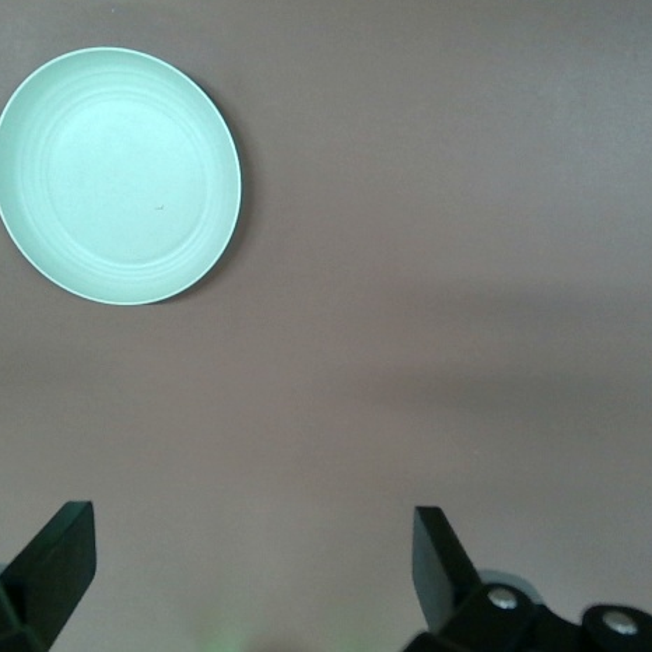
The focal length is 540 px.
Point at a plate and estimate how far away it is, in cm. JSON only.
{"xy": [115, 165], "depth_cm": 50.0}
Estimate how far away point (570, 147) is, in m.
0.479
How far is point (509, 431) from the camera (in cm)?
55.1
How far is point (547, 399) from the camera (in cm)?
54.1
